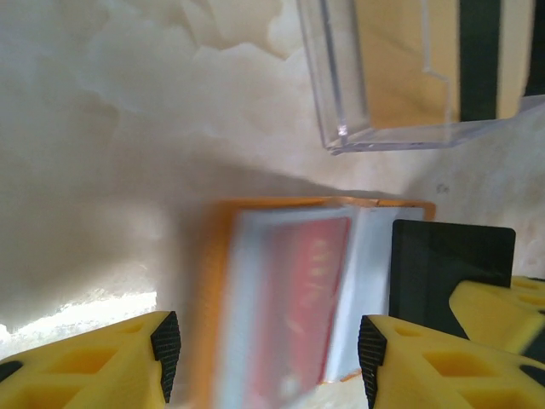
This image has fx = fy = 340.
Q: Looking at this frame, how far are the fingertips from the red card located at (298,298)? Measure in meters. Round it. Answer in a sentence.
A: Distance from the claw tips to the red card located at (298,298) is estimated at 0.05 meters.
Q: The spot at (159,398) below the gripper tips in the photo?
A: Yes.
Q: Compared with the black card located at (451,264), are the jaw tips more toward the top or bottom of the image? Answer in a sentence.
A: The jaw tips are closer to the bottom edge than the black card located at (451,264).
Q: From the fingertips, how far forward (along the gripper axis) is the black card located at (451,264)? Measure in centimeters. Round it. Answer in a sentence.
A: The approach-axis offset between the TCP and the black card located at (451,264) is 7 centimeters.
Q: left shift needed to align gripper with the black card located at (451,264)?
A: no
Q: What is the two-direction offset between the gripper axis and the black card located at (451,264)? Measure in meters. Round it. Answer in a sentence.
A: The alignment correction needed for the black card located at (451,264) in the end effector's frame is 0.09 meters right and 0.03 meters down.
